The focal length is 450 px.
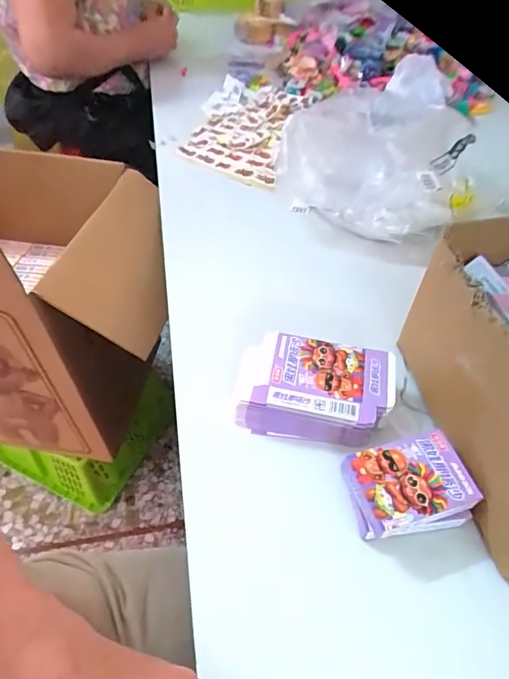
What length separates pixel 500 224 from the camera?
410mm

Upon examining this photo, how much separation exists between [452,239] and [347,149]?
0.256 m

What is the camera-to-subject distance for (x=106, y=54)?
954 millimetres

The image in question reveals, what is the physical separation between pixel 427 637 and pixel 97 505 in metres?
0.877

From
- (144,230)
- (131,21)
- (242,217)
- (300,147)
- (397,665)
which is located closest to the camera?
(397,665)

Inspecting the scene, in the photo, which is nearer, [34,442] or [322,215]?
[322,215]

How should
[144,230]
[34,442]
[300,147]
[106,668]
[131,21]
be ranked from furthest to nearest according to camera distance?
[131,21]
[34,442]
[144,230]
[300,147]
[106,668]

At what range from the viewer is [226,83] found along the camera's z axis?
96.9cm

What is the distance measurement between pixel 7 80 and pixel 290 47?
0.985 meters

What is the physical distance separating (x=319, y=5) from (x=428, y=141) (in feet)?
2.277

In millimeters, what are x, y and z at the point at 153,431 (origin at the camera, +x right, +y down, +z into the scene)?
(-259, 237, 1163)

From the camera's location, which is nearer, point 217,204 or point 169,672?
point 169,672

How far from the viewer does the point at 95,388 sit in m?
0.912

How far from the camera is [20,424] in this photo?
2.756 ft

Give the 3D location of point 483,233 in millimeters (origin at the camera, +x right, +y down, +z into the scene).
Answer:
(210, -97, 414)

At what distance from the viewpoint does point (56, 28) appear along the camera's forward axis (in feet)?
2.829

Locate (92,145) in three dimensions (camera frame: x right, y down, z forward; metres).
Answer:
(-0.365, -0.438, 1.021)

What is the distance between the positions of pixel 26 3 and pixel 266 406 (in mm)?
913

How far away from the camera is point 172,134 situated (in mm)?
868

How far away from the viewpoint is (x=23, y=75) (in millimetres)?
993

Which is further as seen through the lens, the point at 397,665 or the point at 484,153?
the point at 484,153

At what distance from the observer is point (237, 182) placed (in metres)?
0.754

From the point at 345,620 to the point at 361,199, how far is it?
0.487 metres
